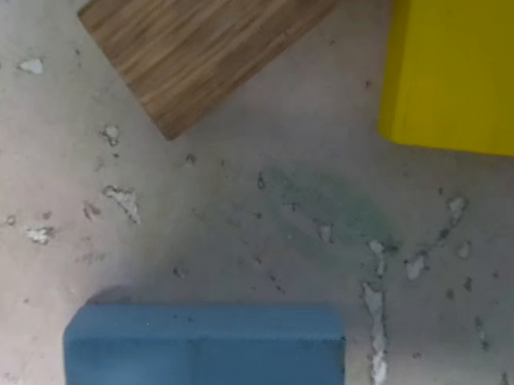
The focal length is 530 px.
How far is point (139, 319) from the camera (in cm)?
11.7
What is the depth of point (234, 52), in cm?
10.2
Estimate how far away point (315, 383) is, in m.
0.111
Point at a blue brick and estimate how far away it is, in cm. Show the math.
Pixel: (217, 383)
Endpoints: (65, 382), (343, 384)
Size in pixels = sqrt((343 - 65)^2 + (384 - 382)^2) = 278 px
Actual size: about 5.9 cm
Distance from the camera = focal length * actual size / size in pixels = 530 * 5.9 / 278 = 11.2 cm
